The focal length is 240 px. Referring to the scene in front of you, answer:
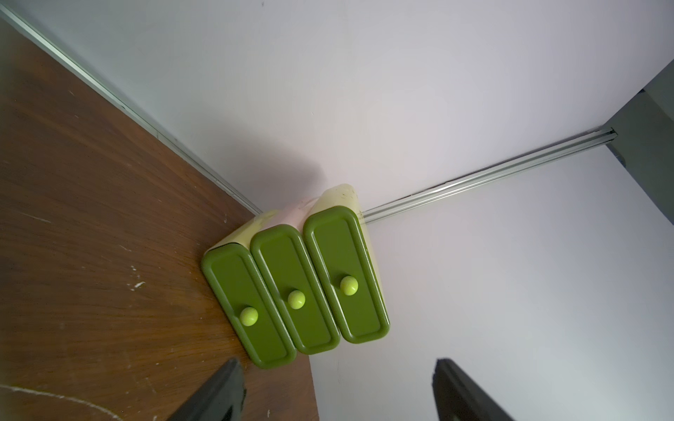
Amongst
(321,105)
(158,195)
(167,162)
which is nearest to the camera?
(158,195)

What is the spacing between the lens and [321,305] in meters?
0.343

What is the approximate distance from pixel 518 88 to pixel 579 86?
5.87 inches

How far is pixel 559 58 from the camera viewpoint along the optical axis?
406 mm

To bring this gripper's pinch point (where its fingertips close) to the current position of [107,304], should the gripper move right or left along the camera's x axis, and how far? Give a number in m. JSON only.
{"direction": "left", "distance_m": 0.207}

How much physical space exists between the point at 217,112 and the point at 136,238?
7.91 inches

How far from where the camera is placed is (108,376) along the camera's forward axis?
0.645 ft

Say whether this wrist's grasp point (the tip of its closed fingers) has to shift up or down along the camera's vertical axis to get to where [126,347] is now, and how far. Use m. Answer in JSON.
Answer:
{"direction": "down", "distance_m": 0.051}

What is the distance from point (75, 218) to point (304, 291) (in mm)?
246

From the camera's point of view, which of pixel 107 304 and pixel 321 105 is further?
pixel 321 105

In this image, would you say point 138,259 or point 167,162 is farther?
point 167,162

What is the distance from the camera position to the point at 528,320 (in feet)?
1.931

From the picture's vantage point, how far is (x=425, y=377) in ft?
1.980

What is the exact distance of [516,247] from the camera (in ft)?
2.078

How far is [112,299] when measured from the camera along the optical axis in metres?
0.218

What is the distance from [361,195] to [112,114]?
50.5 cm

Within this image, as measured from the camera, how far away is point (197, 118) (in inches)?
13.94

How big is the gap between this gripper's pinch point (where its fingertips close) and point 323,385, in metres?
0.649

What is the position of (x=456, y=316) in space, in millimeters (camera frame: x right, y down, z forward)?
(316, 220, 626)

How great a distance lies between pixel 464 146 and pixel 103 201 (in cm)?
65.1

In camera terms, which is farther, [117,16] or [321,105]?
[321,105]

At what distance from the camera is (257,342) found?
0.362 m

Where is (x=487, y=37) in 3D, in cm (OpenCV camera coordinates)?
(22.0, -26.1, 34.6)

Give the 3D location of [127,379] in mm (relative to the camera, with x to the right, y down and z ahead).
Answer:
(-186, 126, 209)

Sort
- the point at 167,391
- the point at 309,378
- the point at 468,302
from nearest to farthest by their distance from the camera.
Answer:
the point at 167,391 → the point at 309,378 → the point at 468,302

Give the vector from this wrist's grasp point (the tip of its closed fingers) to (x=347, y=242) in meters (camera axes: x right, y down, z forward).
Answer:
(0.014, -0.031, 0.220)

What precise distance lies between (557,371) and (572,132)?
56.1cm
